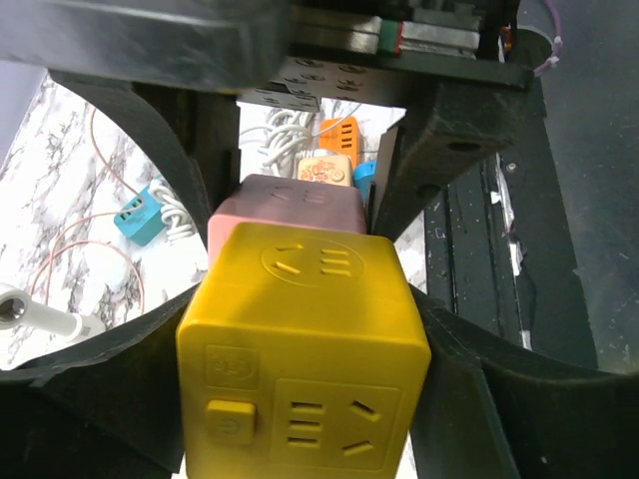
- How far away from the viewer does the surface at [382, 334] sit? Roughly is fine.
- Roughly 91 mm
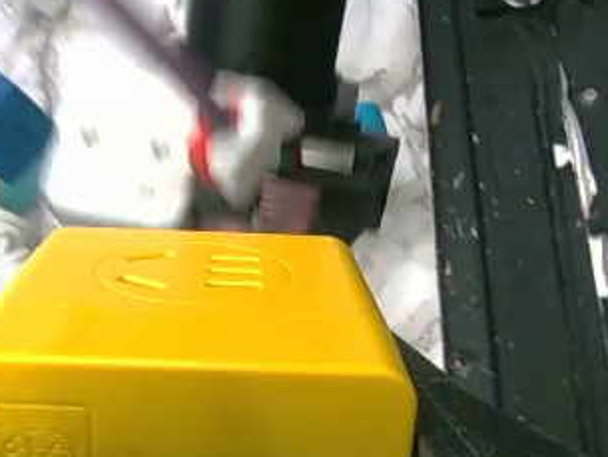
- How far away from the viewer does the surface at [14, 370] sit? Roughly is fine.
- Roughly 88 mm
